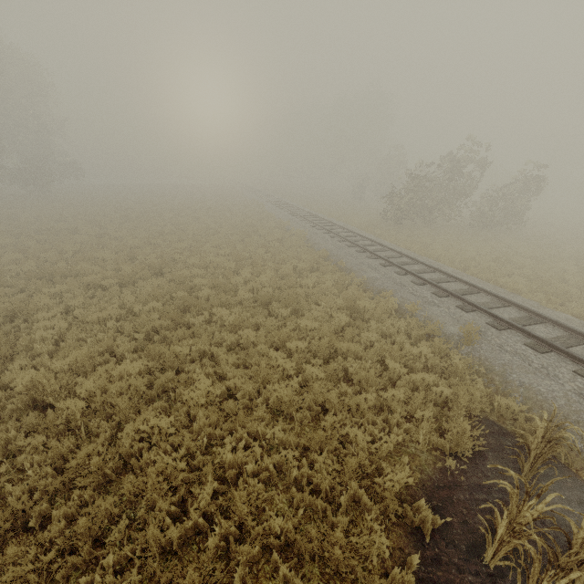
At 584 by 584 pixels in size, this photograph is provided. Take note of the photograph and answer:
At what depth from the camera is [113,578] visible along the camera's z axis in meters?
3.62

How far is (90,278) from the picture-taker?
11898mm

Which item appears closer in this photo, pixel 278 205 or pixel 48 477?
pixel 48 477

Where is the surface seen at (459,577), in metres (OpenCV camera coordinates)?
(2.32, 3.95, 4.04)

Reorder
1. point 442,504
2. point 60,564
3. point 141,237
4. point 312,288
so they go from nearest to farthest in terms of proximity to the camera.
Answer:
1. point 60,564
2. point 442,504
3. point 312,288
4. point 141,237

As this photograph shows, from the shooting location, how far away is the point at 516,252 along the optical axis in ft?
62.7

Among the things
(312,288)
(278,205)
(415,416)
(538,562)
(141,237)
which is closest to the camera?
(538,562)

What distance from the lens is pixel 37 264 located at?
14.1 m

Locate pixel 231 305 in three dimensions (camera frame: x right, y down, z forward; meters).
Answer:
(-2.25, 0.49, 10.83)

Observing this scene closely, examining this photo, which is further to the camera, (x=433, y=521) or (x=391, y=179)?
(x=391, y=179)

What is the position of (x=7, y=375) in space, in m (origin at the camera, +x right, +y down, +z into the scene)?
(-6.45, 1.90, 6.63)

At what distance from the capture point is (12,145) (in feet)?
98.8

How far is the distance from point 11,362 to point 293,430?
706 centimetres

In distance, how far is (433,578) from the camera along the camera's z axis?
13.2 feet

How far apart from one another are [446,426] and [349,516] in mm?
2781

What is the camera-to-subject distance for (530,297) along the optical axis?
12.3m

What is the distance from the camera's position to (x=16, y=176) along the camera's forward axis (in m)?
31.2

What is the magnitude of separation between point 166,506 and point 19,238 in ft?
69.4

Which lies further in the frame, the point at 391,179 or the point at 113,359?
the point at 391,179

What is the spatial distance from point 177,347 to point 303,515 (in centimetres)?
494

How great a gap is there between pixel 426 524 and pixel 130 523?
455 cm

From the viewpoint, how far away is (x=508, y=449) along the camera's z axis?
5.93 m

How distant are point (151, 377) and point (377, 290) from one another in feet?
29.4
